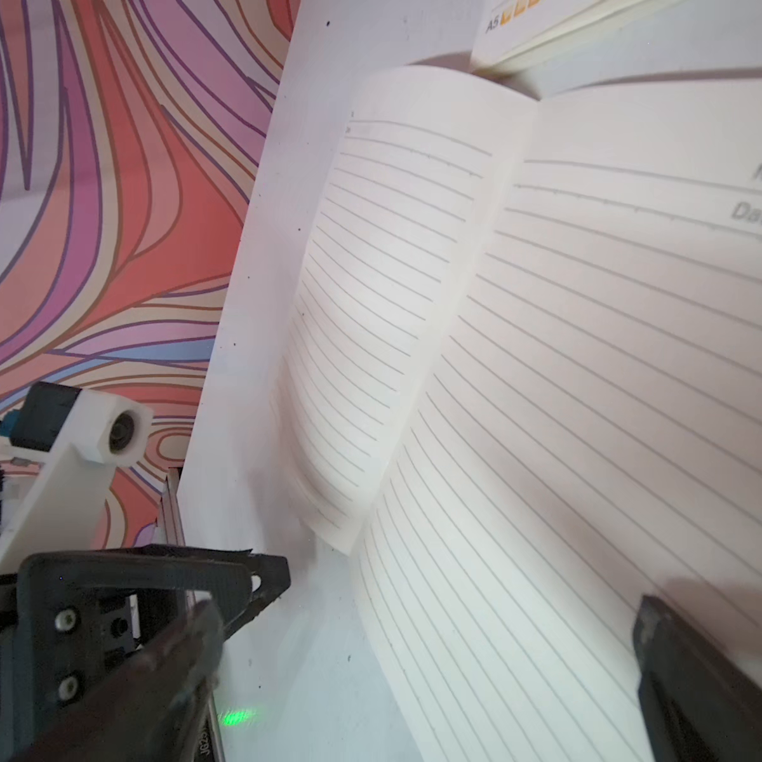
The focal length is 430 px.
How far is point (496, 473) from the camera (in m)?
0.148
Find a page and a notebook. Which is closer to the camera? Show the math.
Page: pixel (435, 128), depth ≈ 20.4 cm
Notebook: pixel (673, 350), depth ≈ 11.0 cm
Comparison: 11.0 < 20.4
Closer to the camera: notebook
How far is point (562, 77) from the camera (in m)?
0.149
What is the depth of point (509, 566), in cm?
13.9
